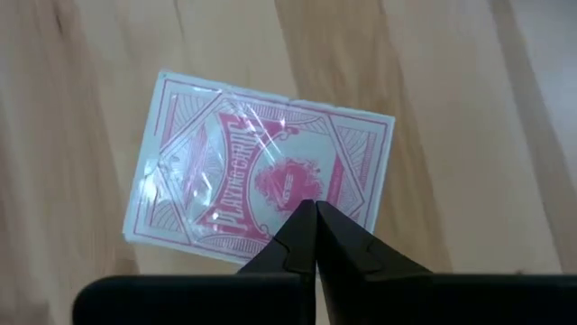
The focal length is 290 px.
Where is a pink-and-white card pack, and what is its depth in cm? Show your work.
Pixel: (249, 152)
Opposite edges: (242, 261), (275, 95)
Apparent size = √((275 − 242)² + (261 − 95)²) = 169 px
Real size ≈ 6.2 cm
Distance = focal length × real size ÷ apparent size = 290 × 6.2 ÷ 169 = 10.6 cm
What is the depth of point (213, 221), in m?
0.105
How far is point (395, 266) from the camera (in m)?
0.060
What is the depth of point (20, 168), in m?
0.119
